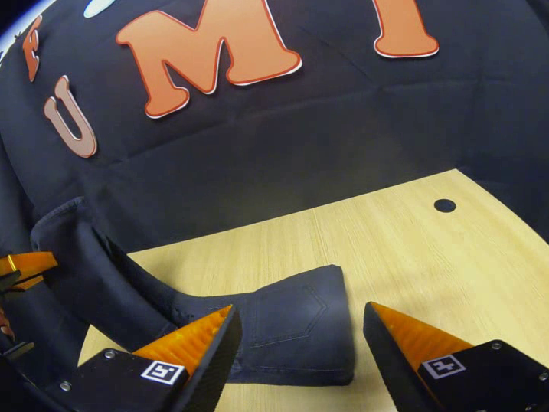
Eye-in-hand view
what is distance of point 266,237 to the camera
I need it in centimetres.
Roughly 59.5 centimetres.

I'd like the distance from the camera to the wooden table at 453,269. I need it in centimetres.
32.0 centimetres.

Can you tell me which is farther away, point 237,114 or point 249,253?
Point 249,253, it's more distant.

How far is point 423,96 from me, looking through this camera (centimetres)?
Maybe 41.9 centimetres.

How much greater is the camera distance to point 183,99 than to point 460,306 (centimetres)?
Something like 19.0 centimetres.

